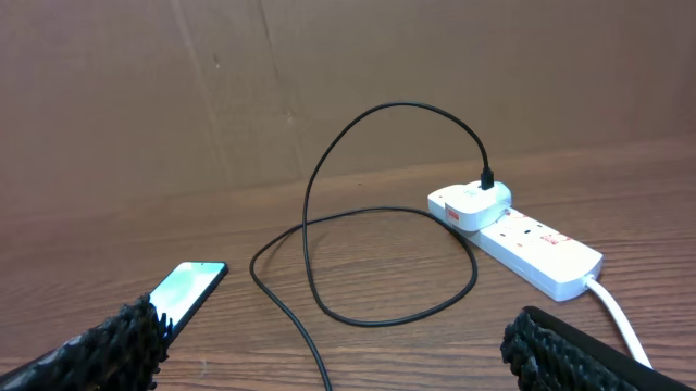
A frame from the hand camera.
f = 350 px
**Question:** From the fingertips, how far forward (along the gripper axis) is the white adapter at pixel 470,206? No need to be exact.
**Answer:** 26 cm.

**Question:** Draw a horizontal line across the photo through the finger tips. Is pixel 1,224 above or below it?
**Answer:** Above.

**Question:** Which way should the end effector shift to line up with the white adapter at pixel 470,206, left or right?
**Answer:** Right.

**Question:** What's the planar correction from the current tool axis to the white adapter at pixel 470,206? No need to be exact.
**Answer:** 13 cm right / 10 cm down.

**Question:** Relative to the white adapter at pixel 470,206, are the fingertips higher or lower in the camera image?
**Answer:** Lower.

